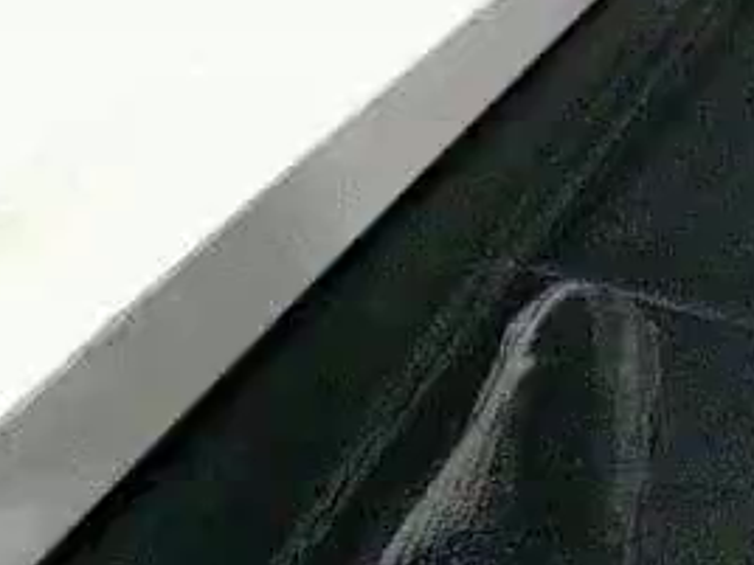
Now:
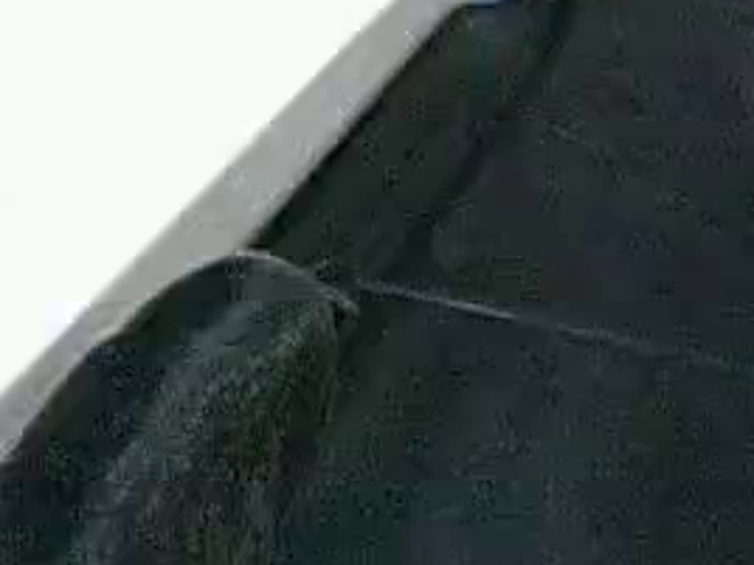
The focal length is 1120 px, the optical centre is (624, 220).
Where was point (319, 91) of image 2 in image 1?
[480, 40]
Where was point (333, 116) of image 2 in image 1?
[497, 71]
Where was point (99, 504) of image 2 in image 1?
on the gripper
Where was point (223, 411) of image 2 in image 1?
on the gripper
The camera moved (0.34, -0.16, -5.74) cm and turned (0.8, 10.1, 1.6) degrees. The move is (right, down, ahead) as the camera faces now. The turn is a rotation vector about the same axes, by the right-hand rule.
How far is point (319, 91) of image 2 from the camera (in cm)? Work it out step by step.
Match in image 1: (480, 40)
Lens distortion: small
Without the rotation = (480, 40) rotated by (-0.8, -10.1, -1.6) degrees = (268, 56)
Disparity in x = 268 - 319 = -51 px
Pixels from centre = 268 - 624 = -356 px
Depth = (focal length × move right - pixels from centre × move ahead) / disparity = (1120 × 0.34 - (-356) × (-5.74)) / (-51) = (380.8 - 2043.44) / (-51) = -1662.64 / (-51) = 32.6 cm
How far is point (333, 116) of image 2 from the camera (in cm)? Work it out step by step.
Match in image 1: (497, 71)
Lens distortion: small
Without the rotation = (497, 71) rotated by (-0.8, -10.1, -1.6) degrees = (287, 88)
Disparity in x = 287 - 333 = -46 px
Pixels from centre = 287 - 624 = -337 px
Depth = (focal length × move right - pixels from centre × move ahead) / disparity = (1120 × 0.34 - (-337) × (-5.74)) / (-46) = (380.8 - 1934.38) / (-46) = -1553.58 / (-46) = 33.8 cm
